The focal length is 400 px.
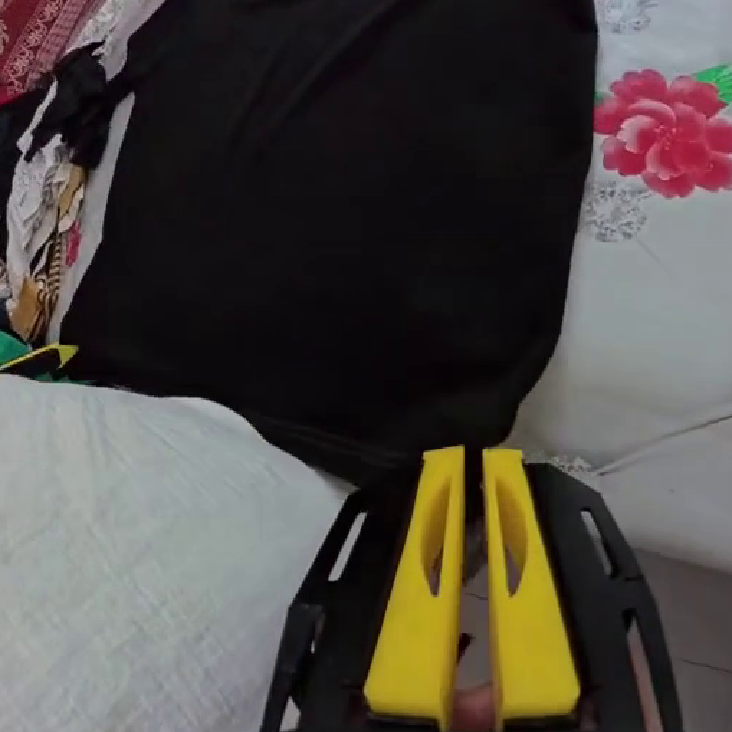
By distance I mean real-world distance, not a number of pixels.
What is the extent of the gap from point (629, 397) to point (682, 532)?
3.21 inches

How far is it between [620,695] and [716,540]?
7.15 inches

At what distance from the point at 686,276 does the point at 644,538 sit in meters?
0.144

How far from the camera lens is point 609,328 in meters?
0.182

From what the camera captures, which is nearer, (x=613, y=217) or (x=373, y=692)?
(x=373, y=692)

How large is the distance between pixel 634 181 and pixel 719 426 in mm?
135

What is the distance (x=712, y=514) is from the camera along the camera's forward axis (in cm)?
14.6

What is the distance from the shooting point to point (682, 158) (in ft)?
0.525

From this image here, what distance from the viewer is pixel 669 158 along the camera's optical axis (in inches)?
6.47

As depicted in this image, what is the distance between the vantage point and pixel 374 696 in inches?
1.97

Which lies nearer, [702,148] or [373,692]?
[373,692]

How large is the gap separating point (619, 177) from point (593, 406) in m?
0.125

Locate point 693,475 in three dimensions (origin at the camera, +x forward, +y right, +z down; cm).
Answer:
(15.3, 16.3, 4.7)

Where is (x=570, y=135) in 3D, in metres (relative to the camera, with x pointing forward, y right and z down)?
(0.195, 0.104, -0.136)

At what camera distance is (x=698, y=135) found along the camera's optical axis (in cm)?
15.4

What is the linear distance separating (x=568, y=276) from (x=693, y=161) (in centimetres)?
9.6

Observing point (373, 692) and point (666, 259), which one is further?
point (666, 259)

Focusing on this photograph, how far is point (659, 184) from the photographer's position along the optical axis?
168 millimetres

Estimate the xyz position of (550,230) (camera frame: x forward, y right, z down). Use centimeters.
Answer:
(20.2, 9.4, -7.7)

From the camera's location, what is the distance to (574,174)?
195 millimetres

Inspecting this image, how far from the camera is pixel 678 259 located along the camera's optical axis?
6.39 inches
